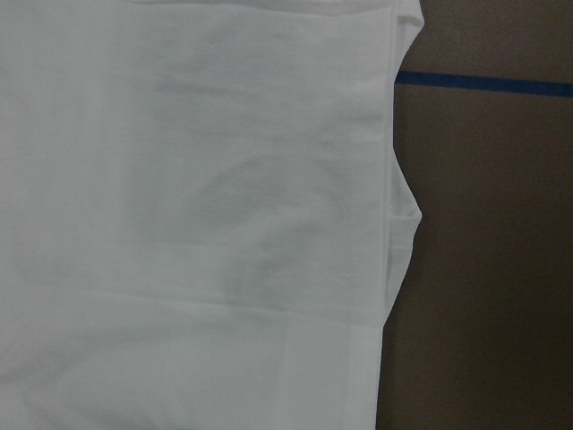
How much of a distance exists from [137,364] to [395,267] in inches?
7.81

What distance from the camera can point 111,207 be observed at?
0.319m

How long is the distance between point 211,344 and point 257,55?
0.219 meters

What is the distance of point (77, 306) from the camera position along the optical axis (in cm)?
31.5

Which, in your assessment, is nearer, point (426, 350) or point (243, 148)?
point (426, 350)

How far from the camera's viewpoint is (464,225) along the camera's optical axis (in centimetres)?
29.2

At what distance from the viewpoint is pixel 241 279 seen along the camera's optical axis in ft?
0.992

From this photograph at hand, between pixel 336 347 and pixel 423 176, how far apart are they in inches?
5.35

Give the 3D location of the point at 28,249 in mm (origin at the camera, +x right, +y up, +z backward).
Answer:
(-203, -28, -323)

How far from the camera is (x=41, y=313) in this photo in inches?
12.50

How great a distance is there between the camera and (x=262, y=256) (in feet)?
0.992

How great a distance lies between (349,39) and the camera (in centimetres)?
31.1

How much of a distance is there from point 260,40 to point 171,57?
0.071 metres

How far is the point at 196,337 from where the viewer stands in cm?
30.1

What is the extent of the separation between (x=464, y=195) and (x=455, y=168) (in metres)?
0.020

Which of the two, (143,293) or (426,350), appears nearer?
(426,350)

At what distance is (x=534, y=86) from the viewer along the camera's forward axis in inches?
11.66

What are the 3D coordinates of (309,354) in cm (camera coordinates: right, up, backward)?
(1.5, -9.9, -29.2)

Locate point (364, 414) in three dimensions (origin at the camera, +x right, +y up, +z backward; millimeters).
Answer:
(53, -138, -284)

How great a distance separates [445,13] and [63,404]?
1.318 feet

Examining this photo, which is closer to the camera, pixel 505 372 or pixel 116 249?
pixel 505 372
